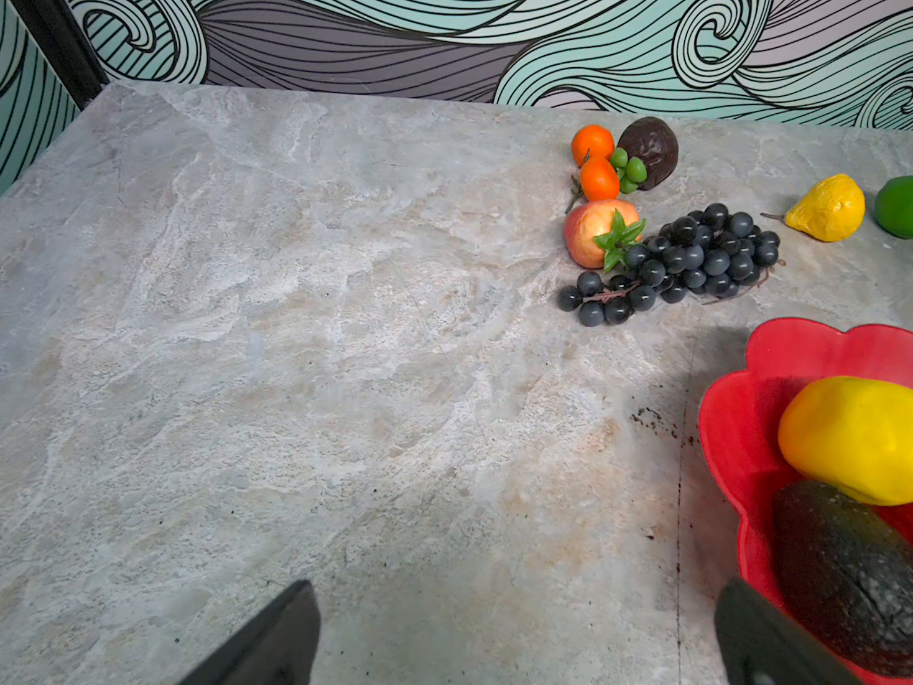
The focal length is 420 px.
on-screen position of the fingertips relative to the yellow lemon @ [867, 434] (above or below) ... below
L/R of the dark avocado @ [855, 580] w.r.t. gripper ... right
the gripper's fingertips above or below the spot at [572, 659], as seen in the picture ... above
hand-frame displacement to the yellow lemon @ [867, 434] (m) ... 0.177 right / 0.038 down / 0.106 forward
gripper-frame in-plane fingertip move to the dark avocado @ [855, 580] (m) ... 0.149 right / 0.075 down
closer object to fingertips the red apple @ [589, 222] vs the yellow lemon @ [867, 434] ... yellow lemon
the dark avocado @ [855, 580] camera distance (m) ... 0.182
